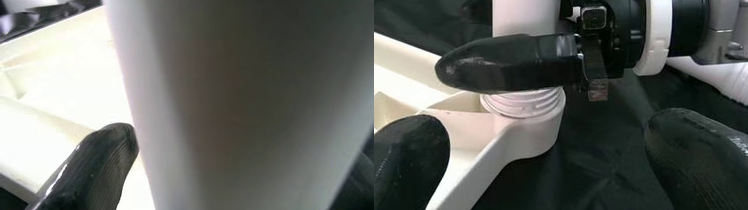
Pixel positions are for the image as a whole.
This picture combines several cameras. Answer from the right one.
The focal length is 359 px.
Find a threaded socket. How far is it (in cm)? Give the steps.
Position in the image: (521, 110)
Edge pixels: (484, 108), (564, 101)
Apparent span = √((564 − 484)² + (108 − 101)²) = 80 px
Actual span ≈ 4.7 cm
Depth = focal length × actual span / apparent span = 359 × 4.7 / 80 = 21.1 cm
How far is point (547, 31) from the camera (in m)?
0.177
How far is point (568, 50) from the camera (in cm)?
14.8
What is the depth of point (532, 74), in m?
0.148
